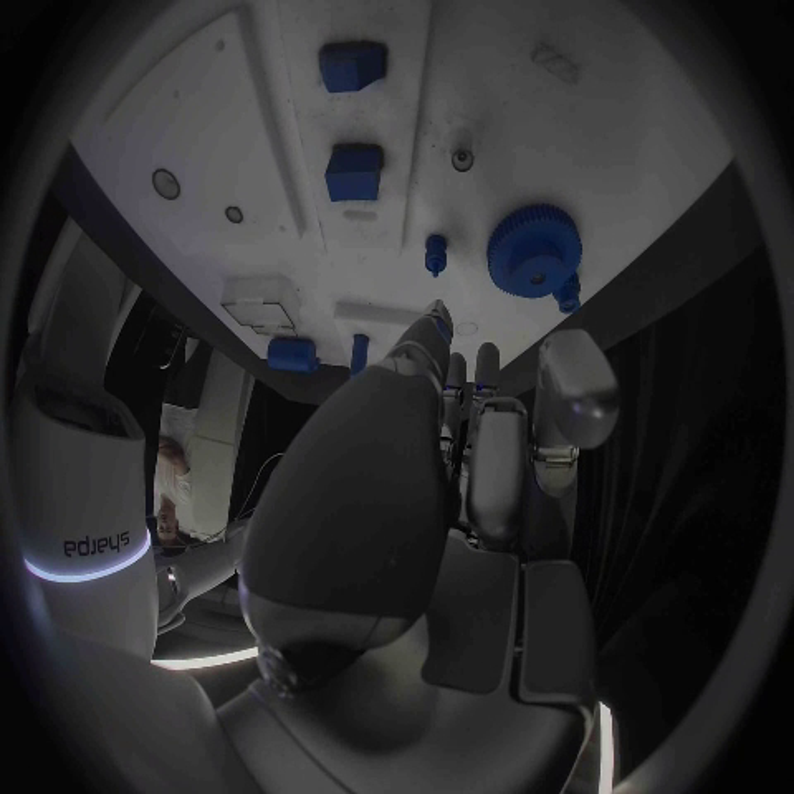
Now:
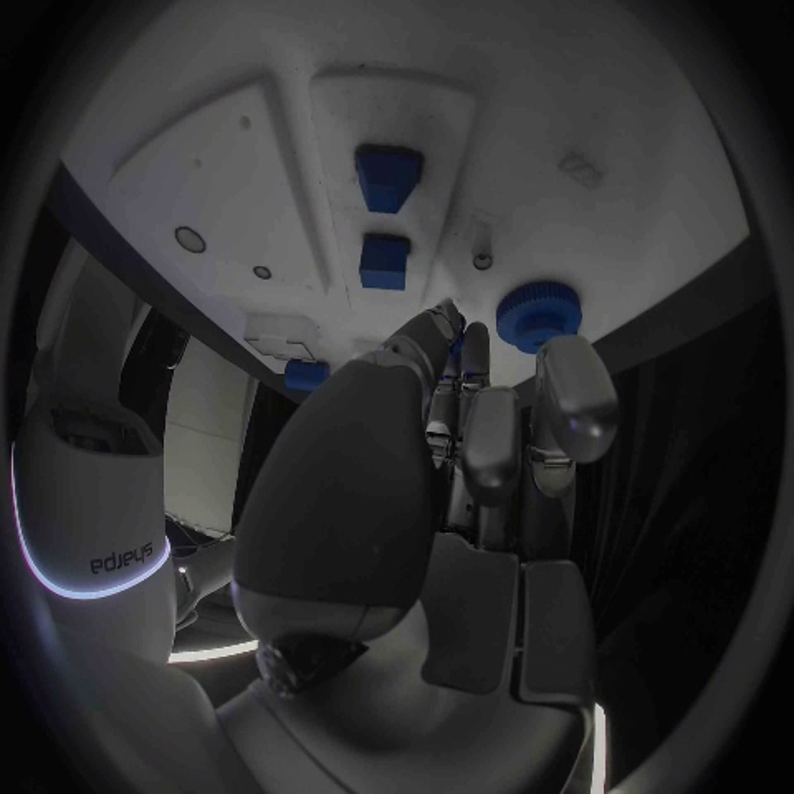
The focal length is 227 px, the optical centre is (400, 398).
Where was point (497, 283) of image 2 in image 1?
[483, 209]
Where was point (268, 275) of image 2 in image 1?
[240, 217]
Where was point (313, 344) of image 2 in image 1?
[292, 309]
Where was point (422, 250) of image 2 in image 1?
[397, 163]
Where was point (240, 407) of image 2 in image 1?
[235, 411]
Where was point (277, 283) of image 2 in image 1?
[249, 228]
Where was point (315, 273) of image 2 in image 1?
[287, 210]
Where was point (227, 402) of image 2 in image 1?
[222, 406]
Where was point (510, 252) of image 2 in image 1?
[494, 165]
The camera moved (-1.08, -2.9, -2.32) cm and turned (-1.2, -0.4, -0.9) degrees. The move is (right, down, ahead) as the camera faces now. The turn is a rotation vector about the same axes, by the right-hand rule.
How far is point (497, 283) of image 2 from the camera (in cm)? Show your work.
Match in image 1: (483, 209)
Lens distortion: too large to triangulate
Estimated depth ≈ 12.6 cm
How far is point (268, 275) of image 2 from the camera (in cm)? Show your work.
Match in image 1: (240, 217)
Lens distortion: too large to triangulate
Estimated depth ≈ 12.6 cm
